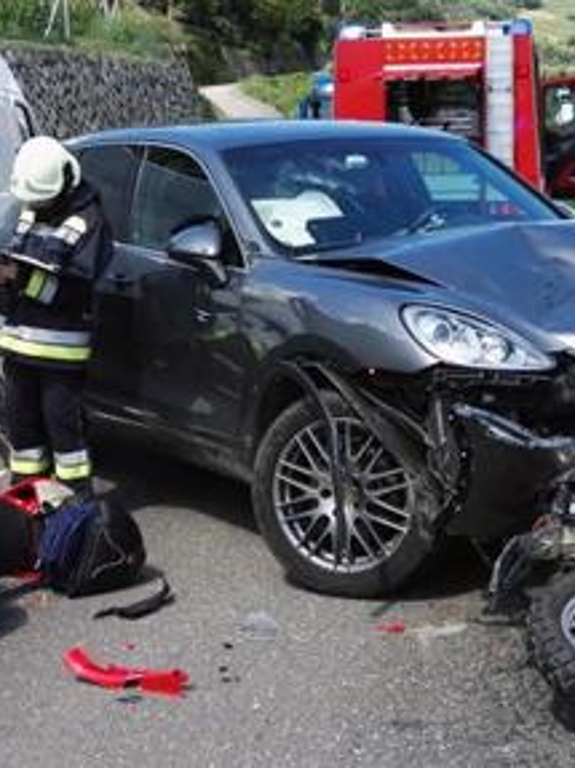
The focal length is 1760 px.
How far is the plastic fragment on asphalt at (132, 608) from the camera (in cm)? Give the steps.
Opposite edges: (94, 618), (168, 578)
Physical size ≈ 28.7 cm
Size in pixels = √((168 − 94)² + (618 − 578)²) = 84 px
Distance from the camera = focal length × physical size / size in pixels = 1760 × 28.7 / 84 = 601.3 cm
